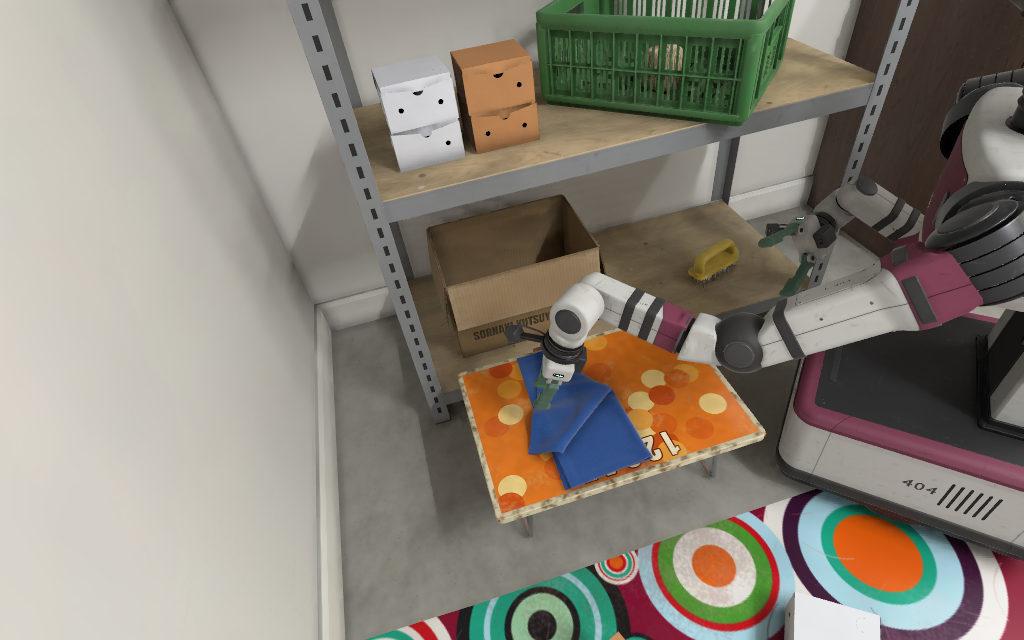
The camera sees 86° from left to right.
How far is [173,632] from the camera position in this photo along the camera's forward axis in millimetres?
537

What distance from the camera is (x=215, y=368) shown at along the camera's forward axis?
79.5 cm

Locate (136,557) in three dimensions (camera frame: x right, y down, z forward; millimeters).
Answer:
(-350, 222, 514)

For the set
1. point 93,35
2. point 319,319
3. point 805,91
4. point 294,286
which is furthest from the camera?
point 319,319

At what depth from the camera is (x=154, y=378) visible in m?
0.628

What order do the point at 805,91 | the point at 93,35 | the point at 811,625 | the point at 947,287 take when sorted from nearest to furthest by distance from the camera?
1. the point at 947,287
2. the point at 93,35
3. the point at 811,625
4. the point at 805,91

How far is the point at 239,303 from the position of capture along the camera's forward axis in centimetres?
96.3

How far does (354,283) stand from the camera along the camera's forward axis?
153.0 cm

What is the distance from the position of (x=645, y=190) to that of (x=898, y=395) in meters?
0.869

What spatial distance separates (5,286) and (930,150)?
170.6cm

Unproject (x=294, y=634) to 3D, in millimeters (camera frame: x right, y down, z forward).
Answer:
(-321, 464, 813)

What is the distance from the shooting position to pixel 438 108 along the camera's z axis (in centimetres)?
92.5

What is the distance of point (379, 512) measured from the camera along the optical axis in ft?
3.808

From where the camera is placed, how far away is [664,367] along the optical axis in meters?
1.111

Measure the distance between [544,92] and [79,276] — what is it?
844 millimetres

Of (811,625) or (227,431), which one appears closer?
(227,431)

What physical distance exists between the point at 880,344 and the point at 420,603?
97.9 cm

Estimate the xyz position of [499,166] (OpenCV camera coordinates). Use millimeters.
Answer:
(-22, -265, 951)

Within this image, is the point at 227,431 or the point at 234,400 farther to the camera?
the point at 234,400

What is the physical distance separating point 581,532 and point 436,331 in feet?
1.970

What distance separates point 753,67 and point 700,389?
56.7 centimetres

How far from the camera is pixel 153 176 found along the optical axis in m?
0.766

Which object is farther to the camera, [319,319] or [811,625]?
[319,319]
